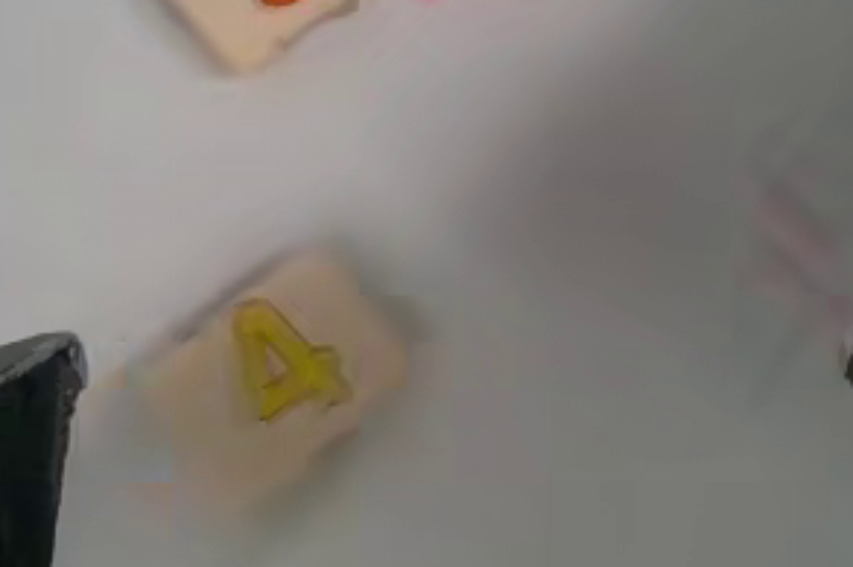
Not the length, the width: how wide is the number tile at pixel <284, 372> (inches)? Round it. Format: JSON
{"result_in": 1}
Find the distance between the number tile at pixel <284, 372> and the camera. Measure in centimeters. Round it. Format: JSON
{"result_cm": 18}
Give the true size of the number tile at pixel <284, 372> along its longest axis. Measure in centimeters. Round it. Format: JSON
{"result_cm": 4}
